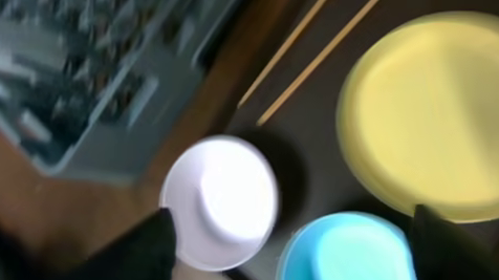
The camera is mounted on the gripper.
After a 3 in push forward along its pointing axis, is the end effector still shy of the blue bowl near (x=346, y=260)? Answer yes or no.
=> yes
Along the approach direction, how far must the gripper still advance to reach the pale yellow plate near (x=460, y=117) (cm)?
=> 21.0
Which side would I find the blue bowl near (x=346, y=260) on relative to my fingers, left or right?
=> right
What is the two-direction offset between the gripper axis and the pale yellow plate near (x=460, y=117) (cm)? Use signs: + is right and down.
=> (+15.9, +6.3)
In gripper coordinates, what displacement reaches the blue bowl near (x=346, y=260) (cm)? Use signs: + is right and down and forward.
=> (+5.3, +17.9, +15.2)
